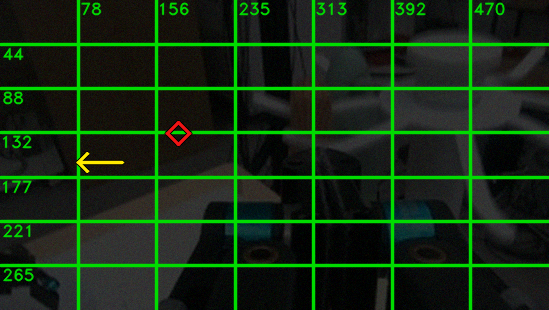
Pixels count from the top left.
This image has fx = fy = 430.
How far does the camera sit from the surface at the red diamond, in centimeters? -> 222
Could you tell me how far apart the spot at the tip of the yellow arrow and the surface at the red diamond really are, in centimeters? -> 50
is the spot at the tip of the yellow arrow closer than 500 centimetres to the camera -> Yep
